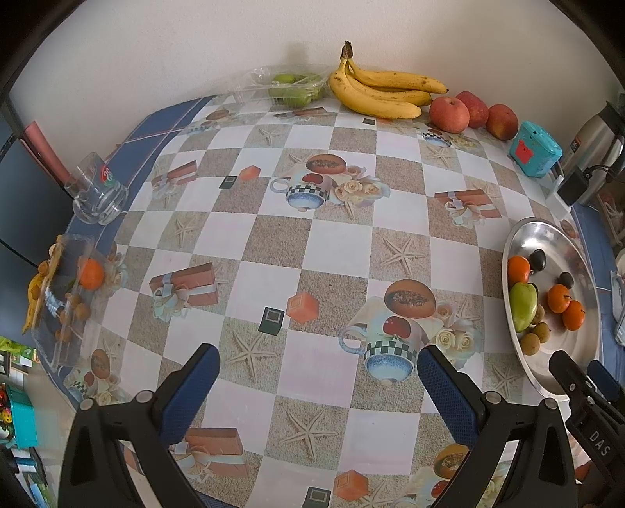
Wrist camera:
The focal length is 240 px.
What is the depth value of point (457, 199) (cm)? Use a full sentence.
Point (457, 199) sits 26.2 cm from the camera.

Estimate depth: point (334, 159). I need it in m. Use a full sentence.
From the viewpoint of this photo, point (334, 159) is 0.297 m away.

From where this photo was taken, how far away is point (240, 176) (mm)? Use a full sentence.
The camera is separated from point (240, 176) by 297 mm.

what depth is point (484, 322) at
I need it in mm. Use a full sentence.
Along the camera's viewing axis, point (484, 322) is 202 mm out.

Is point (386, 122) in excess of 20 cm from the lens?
yes

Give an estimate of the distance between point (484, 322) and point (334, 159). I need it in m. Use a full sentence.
Point (484, 322) and point (334, 159) are 0.272 m apart.

